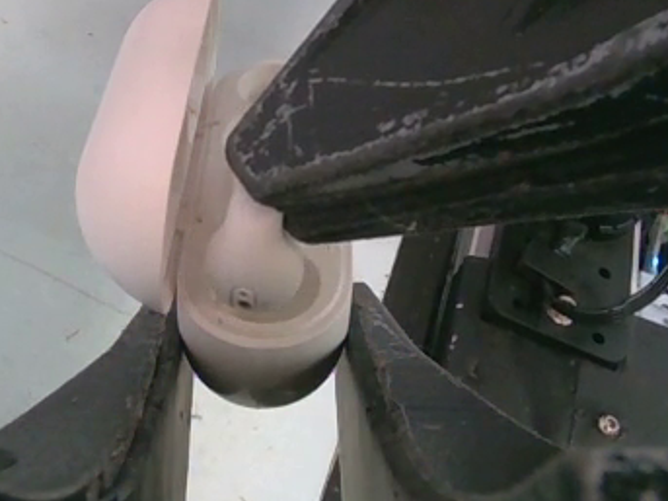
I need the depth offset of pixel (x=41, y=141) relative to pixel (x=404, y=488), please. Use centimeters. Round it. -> It's 31 centimeters farther away.
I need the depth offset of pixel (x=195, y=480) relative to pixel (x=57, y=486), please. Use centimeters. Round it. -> It's 25 centimeters farther away.
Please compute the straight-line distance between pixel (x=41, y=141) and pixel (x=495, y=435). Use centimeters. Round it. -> About 34 centimeters, straight-line.
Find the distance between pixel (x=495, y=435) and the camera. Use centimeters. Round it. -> I'd say 8 centimeters.
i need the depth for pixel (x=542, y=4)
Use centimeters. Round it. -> I'd estimate 7 centimeters.
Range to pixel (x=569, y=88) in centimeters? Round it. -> Estimated at 7 centimeters.
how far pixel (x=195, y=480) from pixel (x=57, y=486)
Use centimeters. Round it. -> Looks like 26 centimeters.
